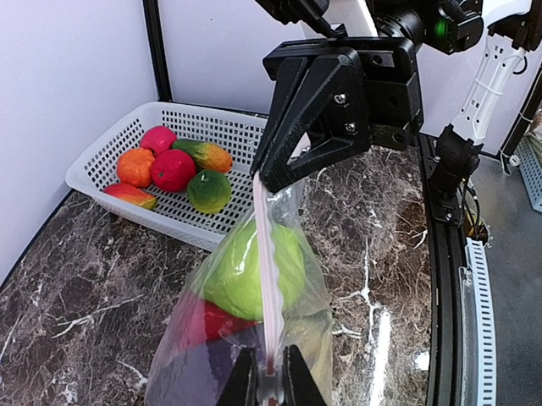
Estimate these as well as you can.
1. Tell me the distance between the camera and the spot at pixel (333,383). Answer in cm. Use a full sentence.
The photo places the spot at pixel (333,383) at a depth of 31.0 centimetres.
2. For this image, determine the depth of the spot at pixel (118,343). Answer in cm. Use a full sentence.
In camera coordinates, the spot at pixel (118,343) has a depth of 33.5 centimetres.
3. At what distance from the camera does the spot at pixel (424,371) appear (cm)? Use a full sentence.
Along the camera's viewing axis, the spot at pixel (424,371) is 30.9 centimetres out.
